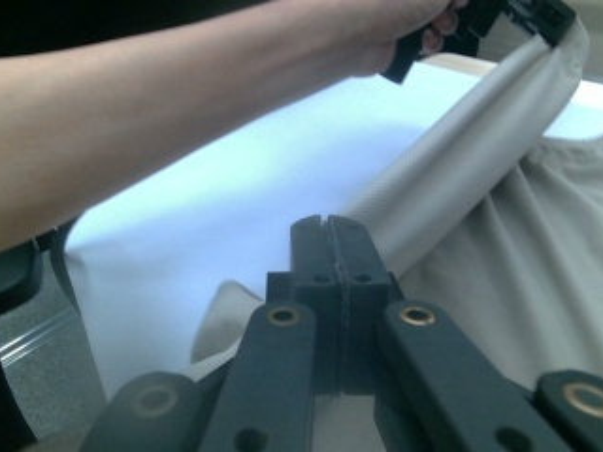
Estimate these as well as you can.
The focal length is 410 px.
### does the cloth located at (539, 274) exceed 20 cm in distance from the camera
Yes

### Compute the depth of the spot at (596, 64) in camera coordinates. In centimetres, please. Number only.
132.2

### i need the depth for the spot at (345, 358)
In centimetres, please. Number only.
8.1

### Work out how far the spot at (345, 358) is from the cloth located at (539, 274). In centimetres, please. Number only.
23.5

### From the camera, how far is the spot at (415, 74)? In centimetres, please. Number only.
53.6

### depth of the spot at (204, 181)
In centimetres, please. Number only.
42.2

